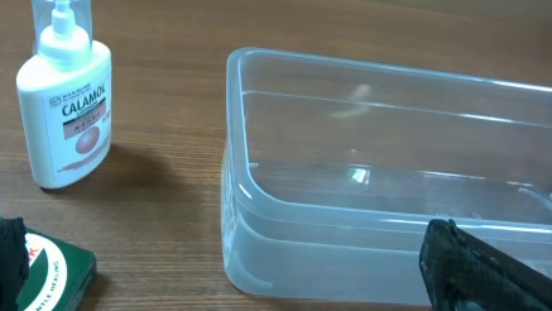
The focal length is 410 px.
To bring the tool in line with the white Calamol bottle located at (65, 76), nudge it left.
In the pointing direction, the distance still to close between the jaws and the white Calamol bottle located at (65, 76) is 14 centimeters.
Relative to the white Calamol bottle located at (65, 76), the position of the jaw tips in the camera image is lower.
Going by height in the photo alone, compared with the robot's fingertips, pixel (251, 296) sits lower.
